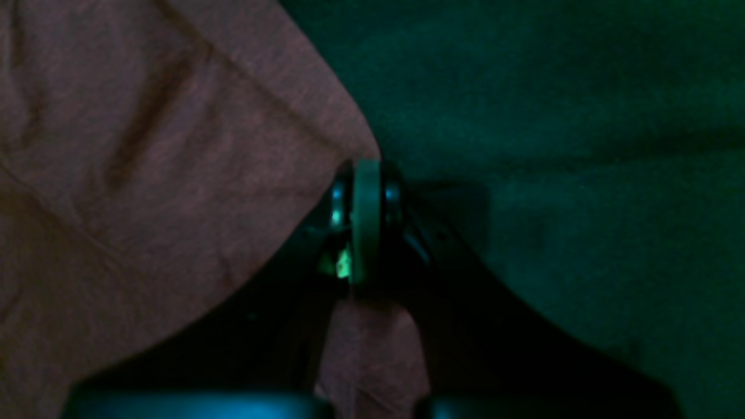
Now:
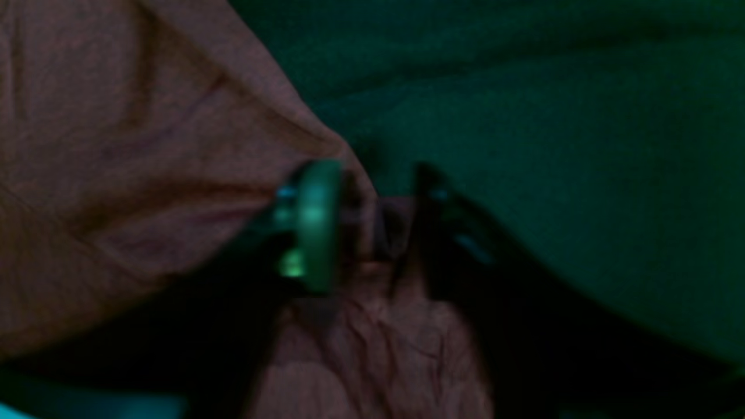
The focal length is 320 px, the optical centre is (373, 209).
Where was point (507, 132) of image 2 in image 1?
[605, 240]
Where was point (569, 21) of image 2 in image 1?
[692, 114]
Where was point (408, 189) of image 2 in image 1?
hidden
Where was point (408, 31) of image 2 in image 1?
[495, 121]
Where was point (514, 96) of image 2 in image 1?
[616, 199]
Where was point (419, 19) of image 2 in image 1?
[509, 107]
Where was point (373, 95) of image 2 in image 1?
[448, 192]
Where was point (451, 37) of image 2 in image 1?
[546, 129]
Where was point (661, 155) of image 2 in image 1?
out of view
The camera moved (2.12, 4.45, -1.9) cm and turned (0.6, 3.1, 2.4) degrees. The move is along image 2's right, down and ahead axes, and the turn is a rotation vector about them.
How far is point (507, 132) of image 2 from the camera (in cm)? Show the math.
Same point in image 1: (605, 240)
Lens distortion: small
Without the rotation = (605, 240) rotated by (-0.6, -3.1, -2.4) degrees = (581, 233)
Disparity in y = 233 - 132 = 101 px
Pixels from centre = 233 - 209 = 24 px
Depth = (focal length * move down - pixels from centre * move ahead) / disparity = (320 * 4.45 - 24 * (-1.9)) / 101 = (1424 - (-45.6)) / 101 = 1469.6 / 101 = 14.6 cm
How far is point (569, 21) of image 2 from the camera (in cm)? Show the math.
Same point in image 1: (692, 114)
Lens distortion: small
Without the rotation = (692, 114) rotated by (-0.6, -3.1, -2.4) degrees = (654, 110)
Disparity in y = 110 - 21 = 89 px
Pixels from centre = 110 - 209 = -99 px
Depth = (focal length * move down - pixels from centre * move ahead) / disparity = (320 * 4.45 - (-99) * (-1.9)) / 89 = (1424 - 188.1) / 89 = 1235.9 / 89 = 13.9 cm
